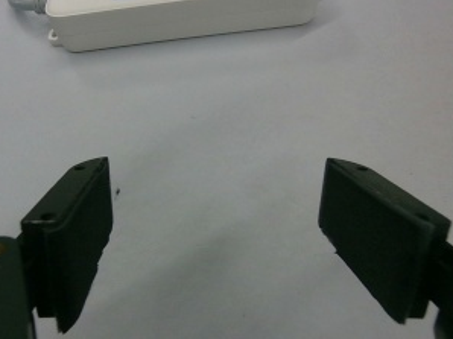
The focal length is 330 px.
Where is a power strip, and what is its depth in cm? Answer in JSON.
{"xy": [187, 3], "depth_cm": 18.8}
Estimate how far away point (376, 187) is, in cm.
7.8
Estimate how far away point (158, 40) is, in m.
0.208
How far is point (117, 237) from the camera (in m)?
0.146
